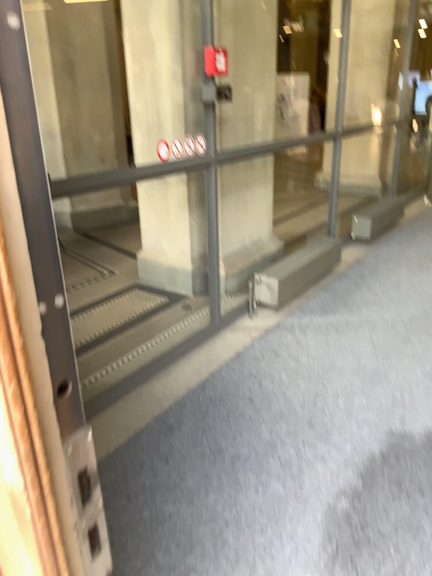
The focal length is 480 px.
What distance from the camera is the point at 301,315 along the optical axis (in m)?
3.49

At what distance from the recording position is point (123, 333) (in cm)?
331

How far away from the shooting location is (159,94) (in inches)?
138

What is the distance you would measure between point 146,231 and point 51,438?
361 cm

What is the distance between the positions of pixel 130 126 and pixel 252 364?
7.15ft

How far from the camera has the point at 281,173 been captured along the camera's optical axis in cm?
472

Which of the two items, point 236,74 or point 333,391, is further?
point 236,74

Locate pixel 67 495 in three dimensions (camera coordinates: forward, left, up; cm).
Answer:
(49, 15, -21)

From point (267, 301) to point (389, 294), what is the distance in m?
1.08

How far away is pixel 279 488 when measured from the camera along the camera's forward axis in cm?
195

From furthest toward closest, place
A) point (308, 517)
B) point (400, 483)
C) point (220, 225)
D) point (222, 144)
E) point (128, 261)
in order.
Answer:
point (128, 261), point (220, 225), point (222, 144), point (400, 483), point (308, 517)

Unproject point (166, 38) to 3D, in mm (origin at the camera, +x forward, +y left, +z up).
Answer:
(3363, 355, 1748)

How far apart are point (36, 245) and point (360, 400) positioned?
2359 mm

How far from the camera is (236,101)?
3615 mm

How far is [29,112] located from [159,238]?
3557 mm

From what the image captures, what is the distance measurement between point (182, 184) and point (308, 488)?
8.07 feet

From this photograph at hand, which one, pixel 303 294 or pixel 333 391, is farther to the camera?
pixel 303 294

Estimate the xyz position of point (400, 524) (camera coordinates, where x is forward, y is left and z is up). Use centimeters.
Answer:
(178, -68, -89)

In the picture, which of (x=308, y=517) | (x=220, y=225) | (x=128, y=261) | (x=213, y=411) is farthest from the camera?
(x=128, y=261)

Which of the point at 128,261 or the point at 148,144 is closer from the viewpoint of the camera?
the point at 148,144

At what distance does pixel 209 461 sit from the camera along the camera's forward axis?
2.11m

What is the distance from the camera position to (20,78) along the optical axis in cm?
38

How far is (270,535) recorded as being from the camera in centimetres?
174
